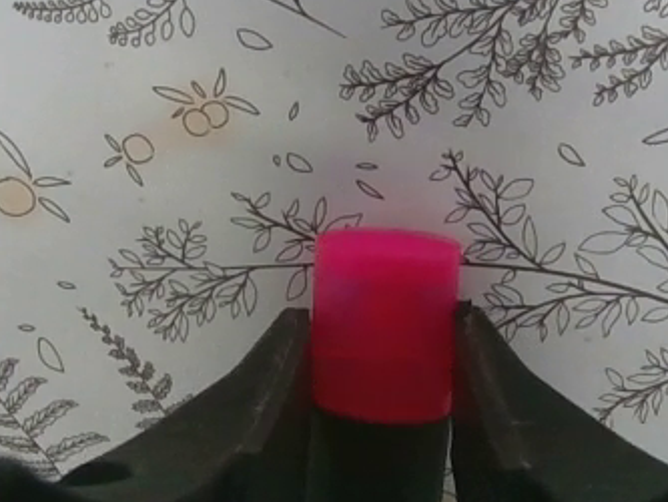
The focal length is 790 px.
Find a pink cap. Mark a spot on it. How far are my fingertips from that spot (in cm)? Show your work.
Where the fingertips would meet: at (384, 325), depth: about 14.9 cm
Pink cap: at (384, 284), depth: about 13.0 cm
Forward = object depth - fingertip depth = 13.0 - 14.9 = -1.9 cm
Right of the fingertips: about 0.0 cm
Down from the fingertips: about -0.9 cm
Total distance = sqrt(forward^2 + right^2 + down^2) = sqrt((-1.9)^2 + 0.0^2 + (-0.9)^2) = 2.1 cm
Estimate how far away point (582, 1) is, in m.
0.136
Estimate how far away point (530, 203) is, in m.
0.146
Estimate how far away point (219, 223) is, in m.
0.151
